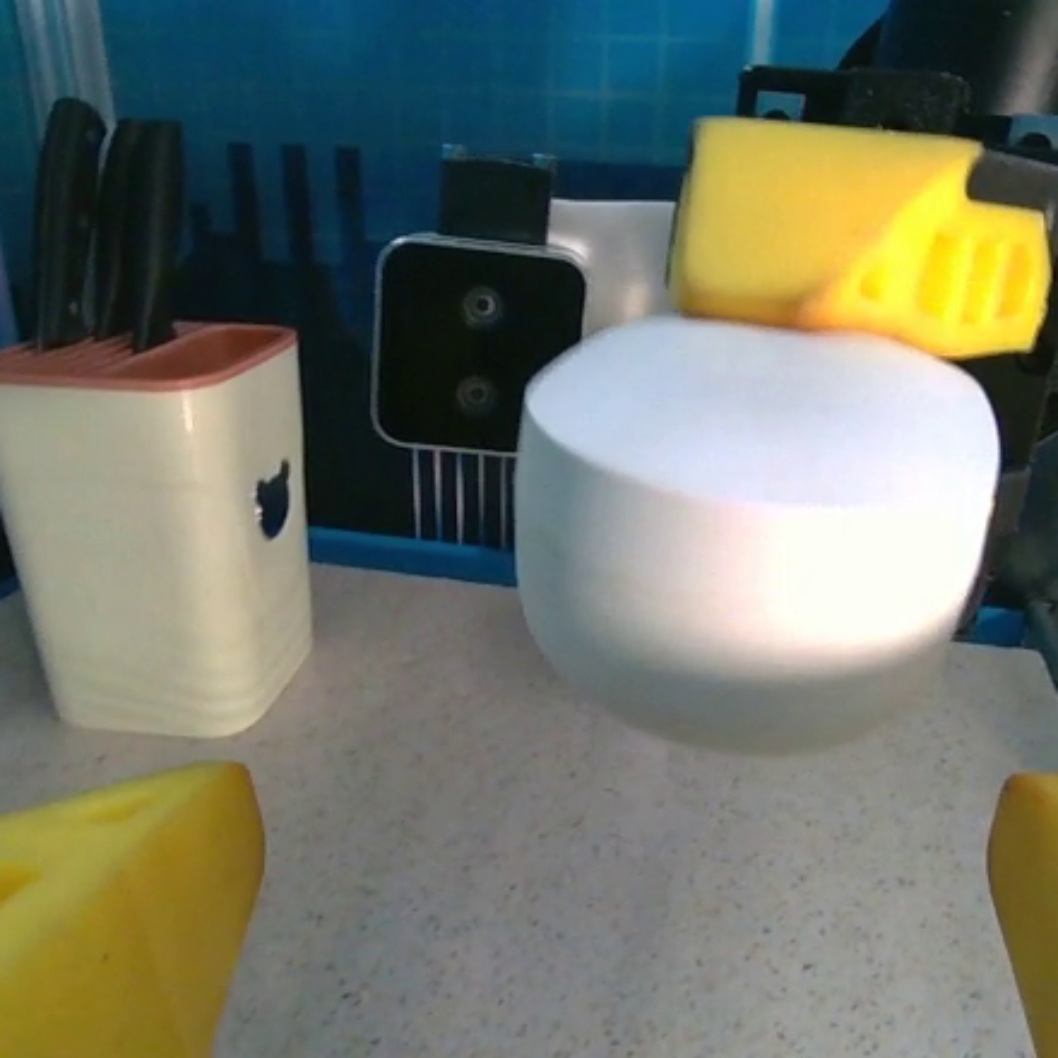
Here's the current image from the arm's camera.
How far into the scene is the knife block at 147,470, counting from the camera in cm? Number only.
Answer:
44.4
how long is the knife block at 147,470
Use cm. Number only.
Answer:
20.5
